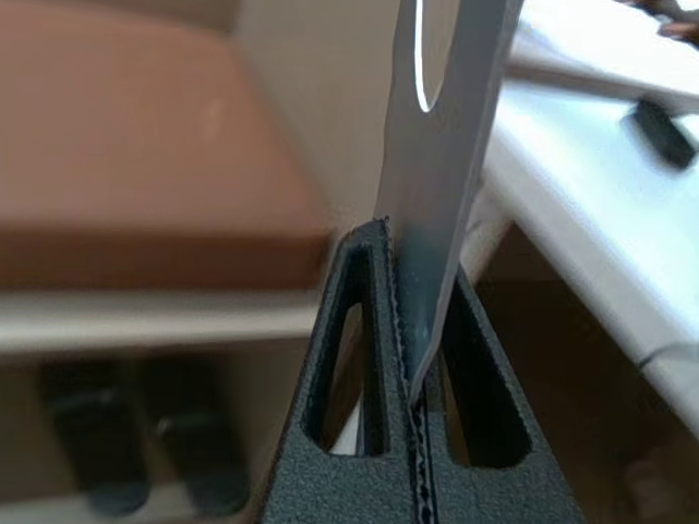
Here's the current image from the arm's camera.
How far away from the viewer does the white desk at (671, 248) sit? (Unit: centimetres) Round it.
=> It's about 46 centimetres away.
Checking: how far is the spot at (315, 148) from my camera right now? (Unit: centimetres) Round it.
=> Depth: 75 centimetres.
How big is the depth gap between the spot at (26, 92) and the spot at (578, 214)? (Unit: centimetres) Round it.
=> Close to 27 centimetres.
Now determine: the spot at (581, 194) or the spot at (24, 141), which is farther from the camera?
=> The spot at (24, 141) is the more distant one.
